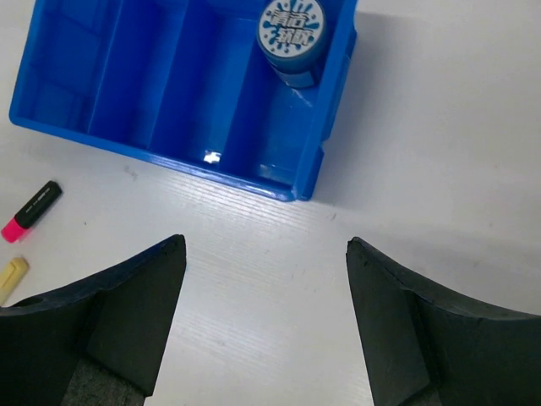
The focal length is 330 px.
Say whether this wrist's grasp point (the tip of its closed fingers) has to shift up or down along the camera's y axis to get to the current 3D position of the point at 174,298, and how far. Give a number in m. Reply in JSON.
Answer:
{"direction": "down", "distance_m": 0.021}

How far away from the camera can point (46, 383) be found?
65 millimetres

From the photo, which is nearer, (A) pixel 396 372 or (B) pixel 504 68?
(A) pixel 396 372

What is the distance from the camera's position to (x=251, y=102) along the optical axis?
34.0 cm

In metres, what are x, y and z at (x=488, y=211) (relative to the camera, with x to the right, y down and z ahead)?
(0.199, 0.010, 0.311)

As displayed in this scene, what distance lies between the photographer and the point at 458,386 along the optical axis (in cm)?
6.2

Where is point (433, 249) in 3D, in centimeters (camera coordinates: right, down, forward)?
(15.2, 4.8, 32.2)

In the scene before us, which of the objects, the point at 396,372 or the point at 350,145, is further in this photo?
the point at 350,145

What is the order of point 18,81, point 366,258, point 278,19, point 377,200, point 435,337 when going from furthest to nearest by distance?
point 18,81 → point 377,200 → point 278,19 → point 366,258 → point 435,337

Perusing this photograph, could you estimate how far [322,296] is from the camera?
34.9cm

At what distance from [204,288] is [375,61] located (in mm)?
312

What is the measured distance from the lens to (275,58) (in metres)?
0.30

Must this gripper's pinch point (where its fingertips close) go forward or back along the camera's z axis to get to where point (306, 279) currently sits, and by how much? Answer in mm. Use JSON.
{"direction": "forward", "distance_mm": 205}

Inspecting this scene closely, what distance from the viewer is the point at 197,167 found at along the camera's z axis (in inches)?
11.73

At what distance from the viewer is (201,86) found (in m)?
0.39

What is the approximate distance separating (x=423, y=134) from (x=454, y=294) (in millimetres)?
280

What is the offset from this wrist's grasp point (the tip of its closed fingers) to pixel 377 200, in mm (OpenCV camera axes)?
(107, -20, 189)

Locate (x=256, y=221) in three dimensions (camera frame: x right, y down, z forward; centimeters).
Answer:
(-2.4, 2.3, 37.2)

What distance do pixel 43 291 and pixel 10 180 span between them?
6.63 inches

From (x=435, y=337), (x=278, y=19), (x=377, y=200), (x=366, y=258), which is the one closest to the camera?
(x=435, y=337)

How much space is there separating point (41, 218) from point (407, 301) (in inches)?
20.50

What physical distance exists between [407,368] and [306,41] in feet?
0.90

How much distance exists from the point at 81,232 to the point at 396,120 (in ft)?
1.35

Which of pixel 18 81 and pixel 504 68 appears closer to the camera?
pixel 504 68

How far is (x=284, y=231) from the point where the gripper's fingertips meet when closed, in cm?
21.4

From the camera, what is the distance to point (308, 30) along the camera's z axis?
28.8cm

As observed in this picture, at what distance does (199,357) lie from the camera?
1.257 ft
